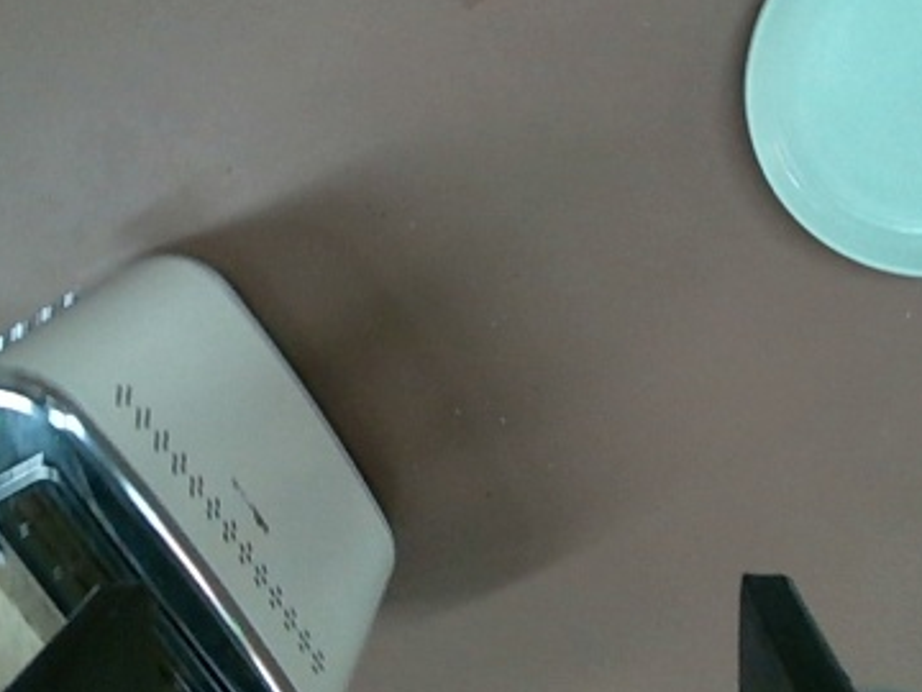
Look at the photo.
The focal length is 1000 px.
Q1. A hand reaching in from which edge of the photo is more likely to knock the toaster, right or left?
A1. left

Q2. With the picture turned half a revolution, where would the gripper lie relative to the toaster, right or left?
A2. left

